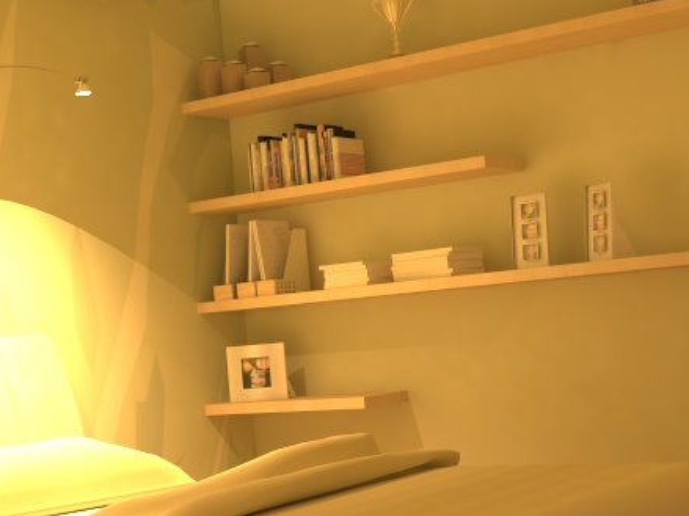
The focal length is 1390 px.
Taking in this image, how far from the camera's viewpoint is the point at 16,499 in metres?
3.72

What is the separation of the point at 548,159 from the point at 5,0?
1992 millimetres

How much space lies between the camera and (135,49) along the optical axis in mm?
5336

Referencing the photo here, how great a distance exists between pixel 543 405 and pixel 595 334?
0.32 metres

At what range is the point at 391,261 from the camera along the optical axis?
17.2ft

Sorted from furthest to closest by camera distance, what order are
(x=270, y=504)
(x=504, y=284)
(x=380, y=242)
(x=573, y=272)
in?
(x=380, y=242)
(x=504, y=284)
(x=573, y=272)
(x=270, y=504)

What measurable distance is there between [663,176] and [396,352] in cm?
124

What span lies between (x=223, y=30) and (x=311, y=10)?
0.45 metres

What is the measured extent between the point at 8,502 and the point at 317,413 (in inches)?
78.7

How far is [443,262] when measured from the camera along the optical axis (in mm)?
4898

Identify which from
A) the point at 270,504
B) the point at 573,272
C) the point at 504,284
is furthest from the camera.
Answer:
the point at 504,284

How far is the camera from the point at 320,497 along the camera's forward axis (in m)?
3.41

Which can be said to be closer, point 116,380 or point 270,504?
point 270,504

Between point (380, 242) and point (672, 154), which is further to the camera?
point (380, 242)

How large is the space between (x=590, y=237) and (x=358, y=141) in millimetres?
1048

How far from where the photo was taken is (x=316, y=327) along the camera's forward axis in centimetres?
554

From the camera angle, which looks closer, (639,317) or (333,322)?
(639,317)

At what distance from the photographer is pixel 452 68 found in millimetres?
5059

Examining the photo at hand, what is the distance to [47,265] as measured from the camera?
15.9 feet

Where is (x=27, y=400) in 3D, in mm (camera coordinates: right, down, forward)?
(-1031, 464, 4509)

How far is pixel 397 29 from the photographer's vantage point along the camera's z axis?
5.15 meters

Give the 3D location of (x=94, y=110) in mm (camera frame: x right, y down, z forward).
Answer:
(-926, -547, 5118)

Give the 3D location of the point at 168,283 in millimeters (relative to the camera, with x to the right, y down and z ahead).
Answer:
(-680, 97, 5366)
